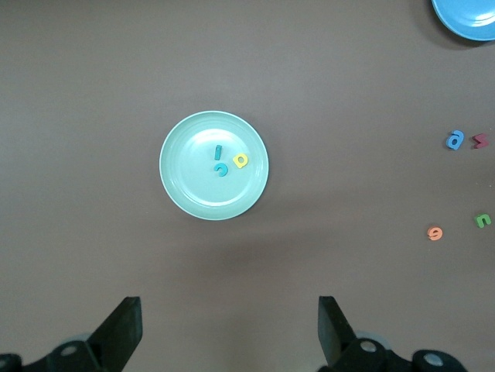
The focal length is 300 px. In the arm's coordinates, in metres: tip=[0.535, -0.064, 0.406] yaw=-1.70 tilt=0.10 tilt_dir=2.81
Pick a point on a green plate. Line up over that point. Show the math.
Green plate: at (213, 156)
Where the gripper would land: (248, 182)
Offset right in the image: about -0.064 m
Offset up in the image: about 0.048 m
Image right, in the arm's axes = (cos(yaw), sin(yaw)) = (cos(-1.70), sin(-1.70)) = (-0.129, -0.992)
Image up, in the arm's axes = (-sin(yaw), cos(yaw)) = (0.992, -0.129)
Move = offset right * image right + offset up * image up = -0.064 * (-0.129, -0.992) + 0.048 * (0.992, -0.129) = (0.056, 0.057) m
Goal = tip + move = (0.535, -0.064) + (0.056, 0.057) = (0.591, -0.007) m
Length of the move = sqrt(0.056^2 + 0.057^2) = 0.080 m
Lined up before the move (within 0.02 m)? 0.080 >= 0.02, so no
